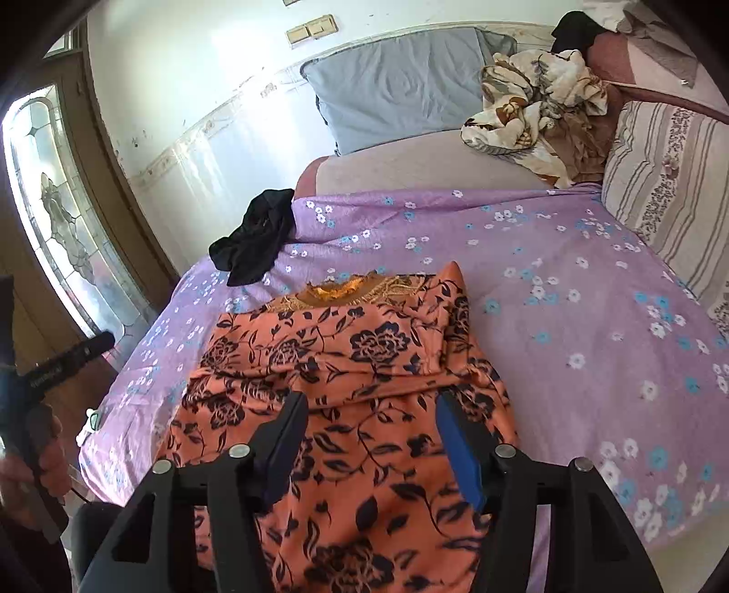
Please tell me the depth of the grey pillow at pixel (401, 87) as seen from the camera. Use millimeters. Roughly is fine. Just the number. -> 574
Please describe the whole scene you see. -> An orange garment with a dark floral pattern is spread out on a purple cover dotted with white and blue flowers. Behind it are a grey pillow, a striped cushion and some crumpled fabrics, with a black cloth lying to the left. A door with a decorative glass panel stands on the left, and dark gripper fingers reach in from the bottom.
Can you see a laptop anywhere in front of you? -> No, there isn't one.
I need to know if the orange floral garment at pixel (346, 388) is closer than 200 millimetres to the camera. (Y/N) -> N.
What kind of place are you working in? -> It looks like a lived-in room in a home, with a bed or couch against a worn, pale wall.
